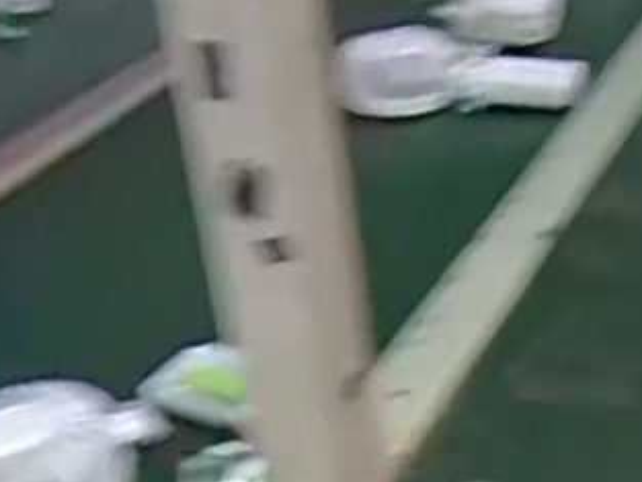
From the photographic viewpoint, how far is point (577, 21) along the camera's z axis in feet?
4.039

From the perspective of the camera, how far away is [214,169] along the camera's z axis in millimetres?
473

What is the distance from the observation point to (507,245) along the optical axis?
73.7 cm

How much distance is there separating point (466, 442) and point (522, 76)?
399 mm

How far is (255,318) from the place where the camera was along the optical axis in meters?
0.497

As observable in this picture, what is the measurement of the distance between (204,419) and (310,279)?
0.572ft

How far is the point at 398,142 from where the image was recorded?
93.5cm

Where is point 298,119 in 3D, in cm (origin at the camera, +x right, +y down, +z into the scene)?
(-0.8, -4.5, 46.1)

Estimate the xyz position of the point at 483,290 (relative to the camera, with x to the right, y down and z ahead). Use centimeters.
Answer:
(9.2, 2.8, 69.7)

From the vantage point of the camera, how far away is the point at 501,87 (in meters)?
0.904

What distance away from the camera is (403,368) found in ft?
2.096

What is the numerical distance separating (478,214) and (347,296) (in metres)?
0.477

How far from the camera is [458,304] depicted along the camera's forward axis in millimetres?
681

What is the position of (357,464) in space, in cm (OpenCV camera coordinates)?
(1.7, 9.8, 54.4)

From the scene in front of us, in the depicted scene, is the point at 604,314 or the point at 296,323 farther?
the point at 604,314

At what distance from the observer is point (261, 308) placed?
0.493 meters

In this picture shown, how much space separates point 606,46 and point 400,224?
0.434m

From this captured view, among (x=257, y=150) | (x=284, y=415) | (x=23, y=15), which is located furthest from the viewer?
(x=23, y=15)

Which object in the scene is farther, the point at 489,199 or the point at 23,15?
the point at 23,15

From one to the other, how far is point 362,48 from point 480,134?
0.117m

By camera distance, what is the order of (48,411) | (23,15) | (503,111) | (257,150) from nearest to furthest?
(257,150) → (48,411) → (503,111) → (23,15)

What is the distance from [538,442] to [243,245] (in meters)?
0.191

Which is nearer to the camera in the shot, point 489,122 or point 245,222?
point 245,222
